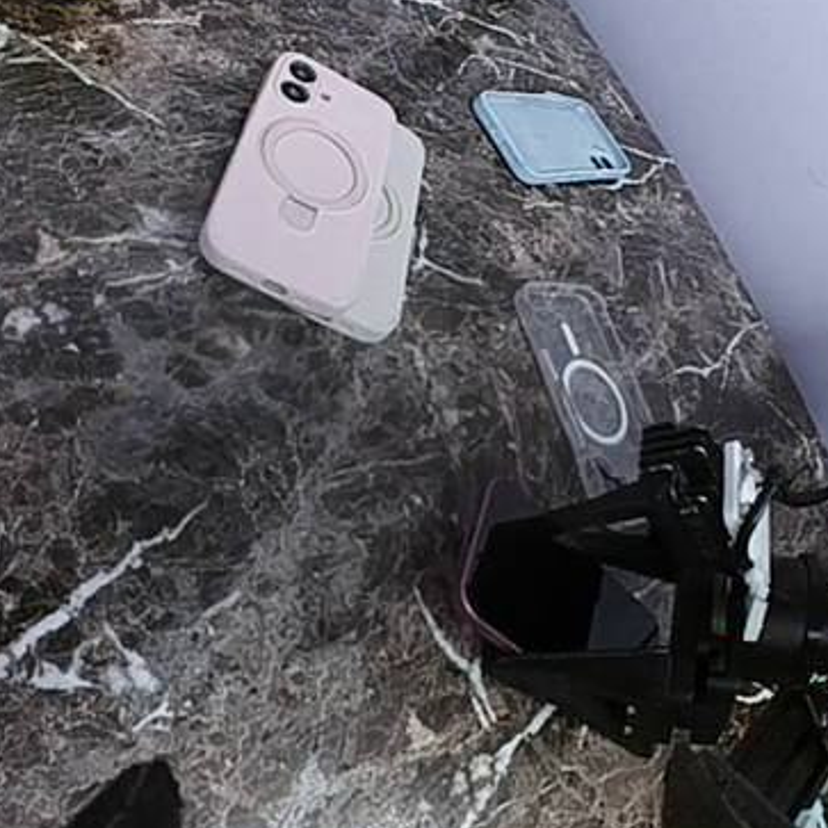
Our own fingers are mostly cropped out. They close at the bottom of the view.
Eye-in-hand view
**Question:** Side offset from my fingertips to the pink phone case @ <295, 208>?
**Answer:** left by 5.4 cm

**Question:** What's the forward offset of the pink phone case @ <295, 208> from the fingertips along the tool axis?
**Answer:** around 28.4 cm

**Question:** I'm the arm. In my wrist camera, how far is the pink phone case @ <295, 208> above or below where I'm pointing?
**Answer:** up by 2.1 cm

